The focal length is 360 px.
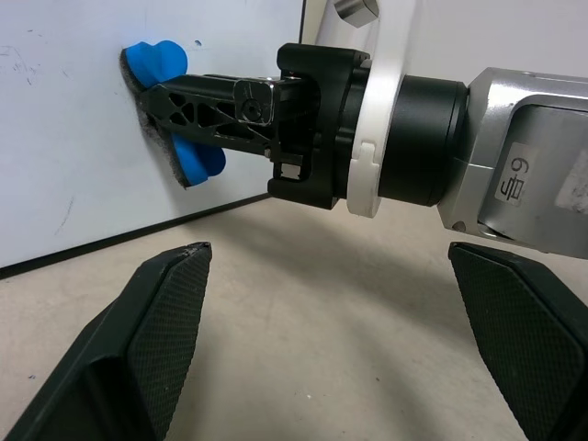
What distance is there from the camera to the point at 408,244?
0.959 ft

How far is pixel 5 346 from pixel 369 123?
0.502 feet

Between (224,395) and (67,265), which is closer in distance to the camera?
(224,395)

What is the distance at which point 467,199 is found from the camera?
0.119 m

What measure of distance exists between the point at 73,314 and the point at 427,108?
0.160 meters

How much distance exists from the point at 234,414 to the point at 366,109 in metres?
0.116

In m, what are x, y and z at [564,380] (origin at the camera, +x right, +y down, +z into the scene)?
(0.046, 0.027, 0.061)

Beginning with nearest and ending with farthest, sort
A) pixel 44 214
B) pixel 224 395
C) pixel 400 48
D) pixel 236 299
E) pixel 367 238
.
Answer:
pixel 400 48
pixel 224 395
pixel 44 214
pixel 236 299
pixel 367 238

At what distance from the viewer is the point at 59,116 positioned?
0.150 metres

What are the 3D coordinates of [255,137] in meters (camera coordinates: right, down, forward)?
(-0.015, -0.033, 0.141)

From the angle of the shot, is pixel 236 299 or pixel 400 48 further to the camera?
pixel 236 299

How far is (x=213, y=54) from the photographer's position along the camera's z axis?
0.697 feet

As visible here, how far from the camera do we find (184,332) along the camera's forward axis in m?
0.082

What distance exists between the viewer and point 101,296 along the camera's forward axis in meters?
0.162

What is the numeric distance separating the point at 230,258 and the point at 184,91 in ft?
0.337

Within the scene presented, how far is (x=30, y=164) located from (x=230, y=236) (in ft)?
0.393

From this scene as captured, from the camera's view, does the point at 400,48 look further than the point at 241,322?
No

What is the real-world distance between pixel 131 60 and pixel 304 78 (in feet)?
0.276

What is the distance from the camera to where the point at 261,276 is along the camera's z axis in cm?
20.9

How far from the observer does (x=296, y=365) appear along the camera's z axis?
0.156 meters

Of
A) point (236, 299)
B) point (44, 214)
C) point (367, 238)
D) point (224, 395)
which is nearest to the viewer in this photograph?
point (224, 395)

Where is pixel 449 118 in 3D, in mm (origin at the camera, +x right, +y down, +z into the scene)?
(52, -35, 121)

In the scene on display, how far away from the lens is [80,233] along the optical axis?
17.2 cm
